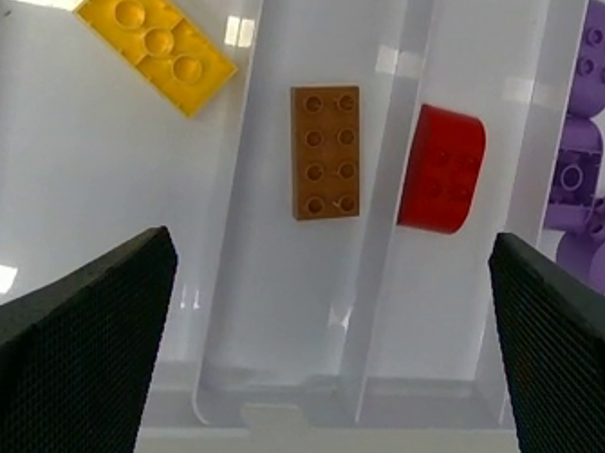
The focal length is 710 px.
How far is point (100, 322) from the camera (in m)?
0.110
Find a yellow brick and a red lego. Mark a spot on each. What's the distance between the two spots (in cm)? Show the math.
Yellow brick: at (129, 9), depth ~ 29.2 cm
Red lego: at (450, 143), depth ~ 34.5 cm
Offset across the image ~ 15.0 cm
Depth offset = 34.5 - 29.2 = 5.3 cm
Distance = sqrt(offset across the image**2 + depth offset**2) = sqrt(15.0**2 + 5.3**2) = 15.9 cm
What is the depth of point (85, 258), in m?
0.317
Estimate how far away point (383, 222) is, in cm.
34.8
